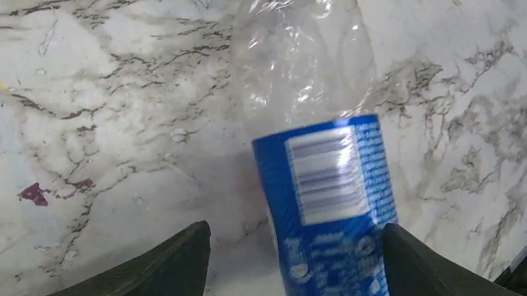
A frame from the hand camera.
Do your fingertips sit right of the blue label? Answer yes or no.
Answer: No
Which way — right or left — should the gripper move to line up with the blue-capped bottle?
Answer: Right
